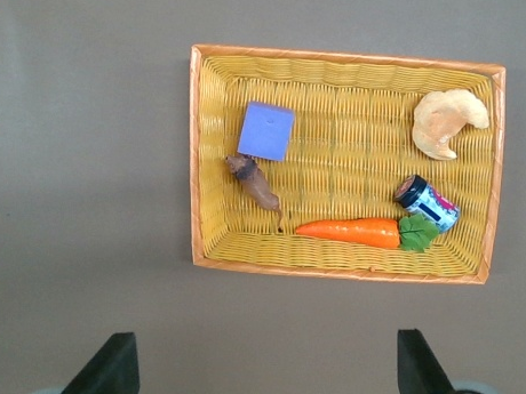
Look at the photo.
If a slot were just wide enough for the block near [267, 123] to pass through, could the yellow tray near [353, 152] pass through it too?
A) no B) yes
A
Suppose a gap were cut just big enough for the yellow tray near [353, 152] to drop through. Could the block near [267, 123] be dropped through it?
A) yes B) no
A
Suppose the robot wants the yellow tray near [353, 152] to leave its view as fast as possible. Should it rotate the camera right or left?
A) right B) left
B
